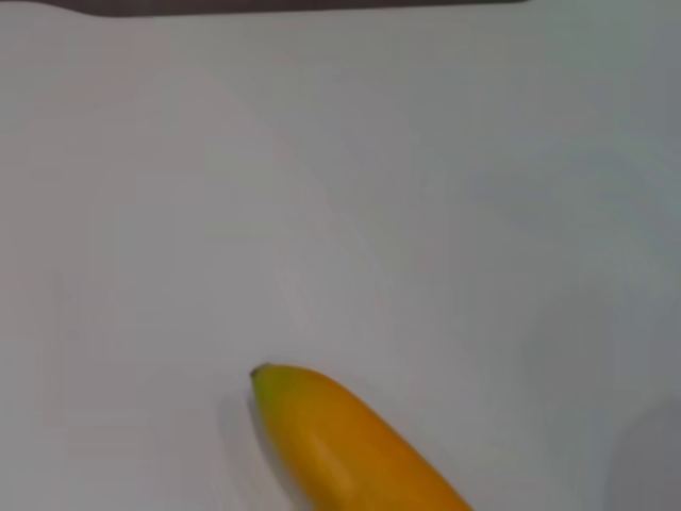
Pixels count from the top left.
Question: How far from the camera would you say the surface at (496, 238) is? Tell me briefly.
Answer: Its depth is about 0.312 m.

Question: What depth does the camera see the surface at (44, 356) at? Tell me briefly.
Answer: Somewhere near 0.242 m.

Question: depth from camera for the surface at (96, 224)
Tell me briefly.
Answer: Around 0.287 m.

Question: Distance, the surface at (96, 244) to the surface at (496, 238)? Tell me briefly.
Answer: About 0.183 m.

